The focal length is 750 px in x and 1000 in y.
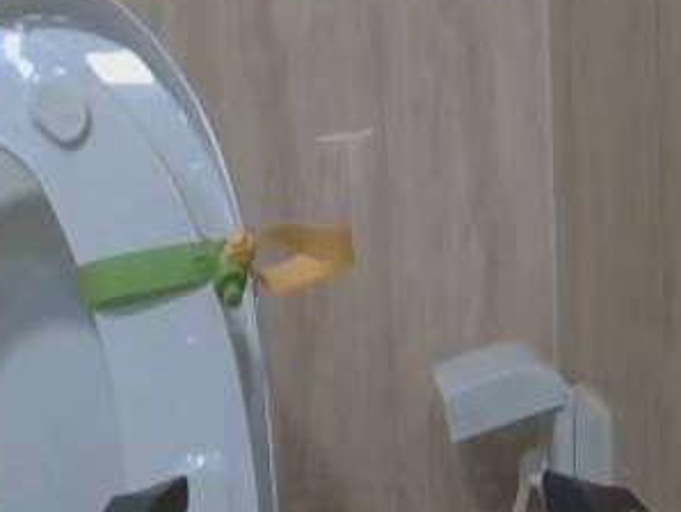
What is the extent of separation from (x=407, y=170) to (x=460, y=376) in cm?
16.4

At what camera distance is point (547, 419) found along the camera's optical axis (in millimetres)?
722

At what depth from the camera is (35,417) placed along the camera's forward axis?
52.3 centimetres

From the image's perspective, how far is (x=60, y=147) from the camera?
1.511 ft

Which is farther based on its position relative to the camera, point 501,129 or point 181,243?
point 501,129

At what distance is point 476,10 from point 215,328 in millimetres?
436

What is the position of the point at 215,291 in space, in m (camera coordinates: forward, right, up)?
(0.447, -0.076, -0.016)

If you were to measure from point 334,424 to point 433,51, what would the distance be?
29.9 centimetres

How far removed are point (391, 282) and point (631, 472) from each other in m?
0.260

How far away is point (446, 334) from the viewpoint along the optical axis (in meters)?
0.743

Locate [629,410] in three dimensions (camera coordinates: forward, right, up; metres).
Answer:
(0.671, 0.263, -0.105)

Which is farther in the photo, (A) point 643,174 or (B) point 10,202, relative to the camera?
(A) point 643,174

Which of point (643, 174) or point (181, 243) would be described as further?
point (643, 174)

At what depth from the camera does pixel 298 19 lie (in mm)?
751

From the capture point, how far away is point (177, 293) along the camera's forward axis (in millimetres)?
447

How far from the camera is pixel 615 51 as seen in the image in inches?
27.20

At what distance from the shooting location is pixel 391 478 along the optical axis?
0.736 meters

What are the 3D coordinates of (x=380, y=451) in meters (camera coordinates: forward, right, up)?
(0.737, 0.039, -0.146)

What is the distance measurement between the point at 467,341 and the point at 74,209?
1.375 feet

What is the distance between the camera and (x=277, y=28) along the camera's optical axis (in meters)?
0.750

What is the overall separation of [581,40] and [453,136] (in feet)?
0.486
